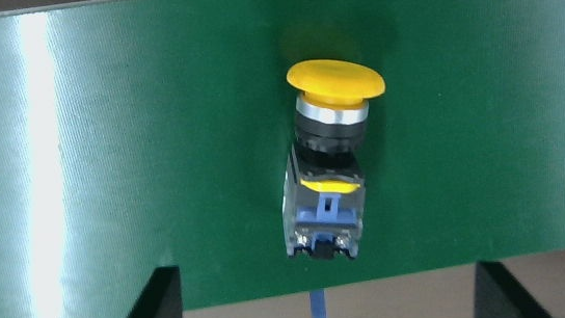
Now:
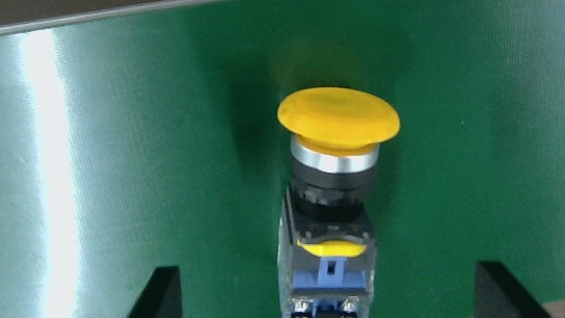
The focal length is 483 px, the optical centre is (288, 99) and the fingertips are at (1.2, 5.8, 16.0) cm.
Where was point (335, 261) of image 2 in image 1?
[331, 198]
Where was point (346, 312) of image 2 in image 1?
[339, 248]
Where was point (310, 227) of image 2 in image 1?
[311, 169]
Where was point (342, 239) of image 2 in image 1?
[337, 178]
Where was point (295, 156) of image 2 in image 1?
[300, 111]
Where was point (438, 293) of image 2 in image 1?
[419, 244]
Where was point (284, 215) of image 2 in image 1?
[289, 164]
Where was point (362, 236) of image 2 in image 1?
[353, 176]
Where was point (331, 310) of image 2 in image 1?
[327, 242]
